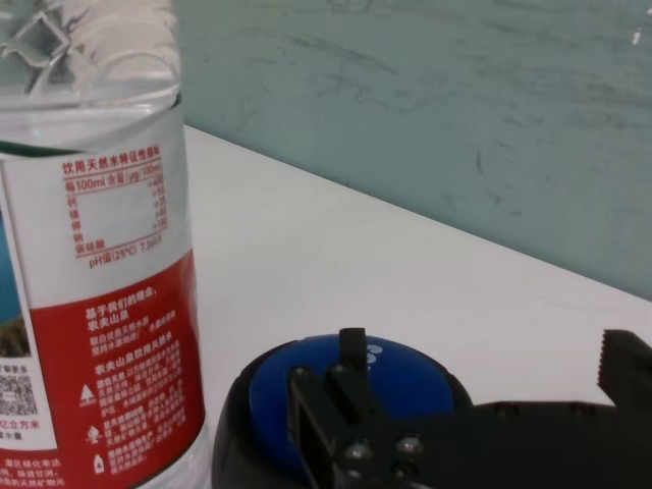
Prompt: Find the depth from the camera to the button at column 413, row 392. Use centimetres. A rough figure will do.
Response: The depth is 19 centimetres.

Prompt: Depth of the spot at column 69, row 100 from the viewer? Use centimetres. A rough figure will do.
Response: It's roughly 11 centimetres from the lens.

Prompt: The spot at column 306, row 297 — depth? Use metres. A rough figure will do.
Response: Estimated at 0.32 metres.

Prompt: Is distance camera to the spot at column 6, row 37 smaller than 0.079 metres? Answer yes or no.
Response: no

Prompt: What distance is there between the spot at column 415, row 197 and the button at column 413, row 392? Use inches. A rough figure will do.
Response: Looks like 10 inches.

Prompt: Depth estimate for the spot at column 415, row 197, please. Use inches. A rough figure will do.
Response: I'd say 17 inches.

